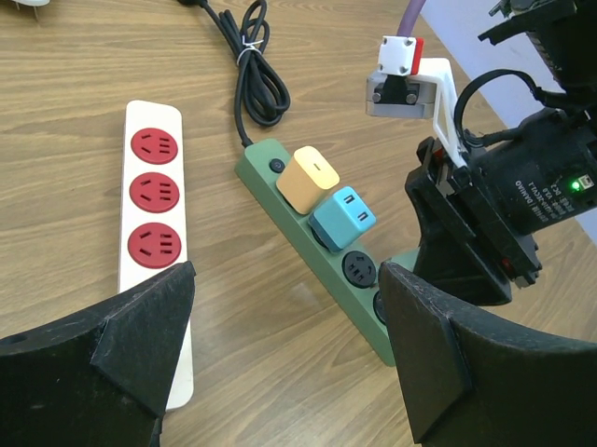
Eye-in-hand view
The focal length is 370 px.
**Question:** Please report the left/right offset of the green power strip from the gripper. Use m. Just the number. Count left as positive.
**Answer:** 0.037

**Question:** How far ahead, along the approach direction, is the plug located at (x=305, y=181) from the gripper fingers in m? Just the number.
**Answer:** 0.142

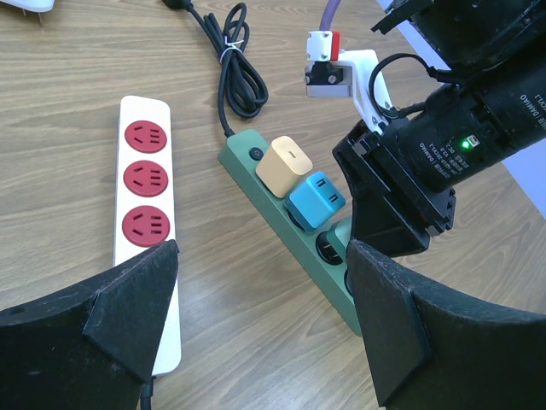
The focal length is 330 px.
**Question:** Please report the left/right offset of the green power strip from the gripper. Use m. Just the number. Count left as positive.
**Answer:** -0.059

**Question:** How far ahead, along the approach direction, is the green power strip from the gripper fingers in m? Just the number.
**Answer:** 0.074

